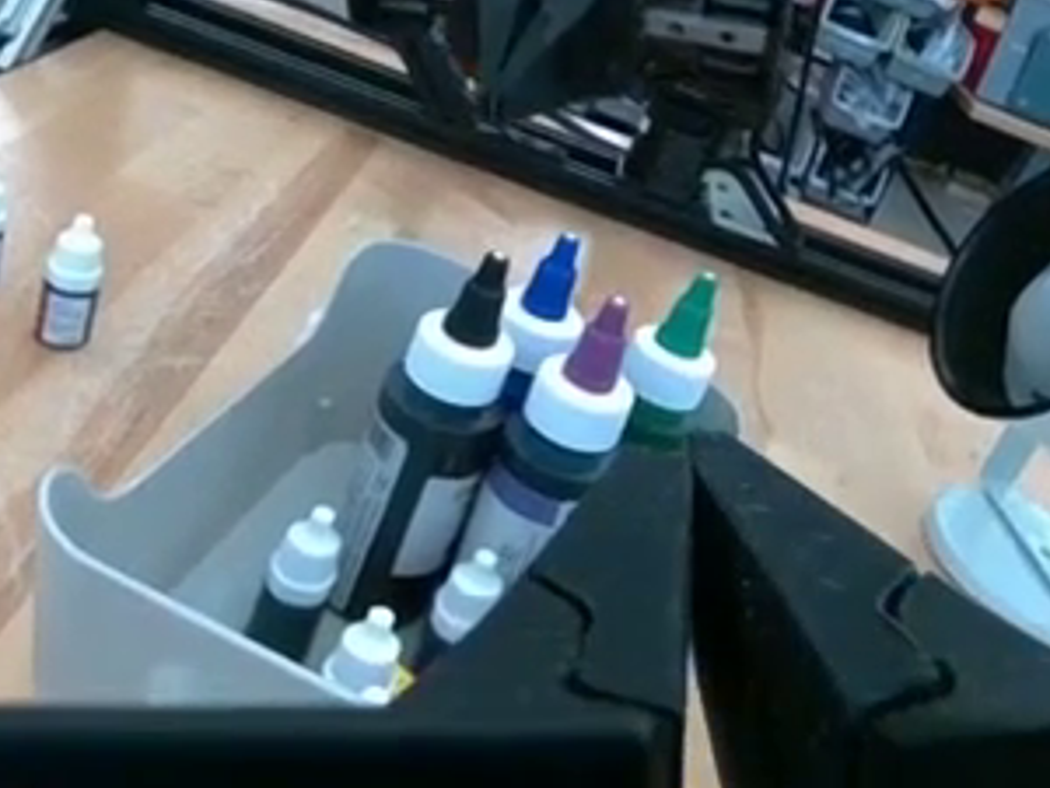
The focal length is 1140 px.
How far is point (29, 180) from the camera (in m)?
0.501
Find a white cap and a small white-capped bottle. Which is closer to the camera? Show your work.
White cap: pixel (306, 558), depth ~ 29.5 cm
Small white-capped bottle: pixel (71, 267), depth ~ 39.1 cm
Depths: 29.5 < 39.1
Closer to the camera: white cap
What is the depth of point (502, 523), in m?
0.306
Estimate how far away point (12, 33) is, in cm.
60.2
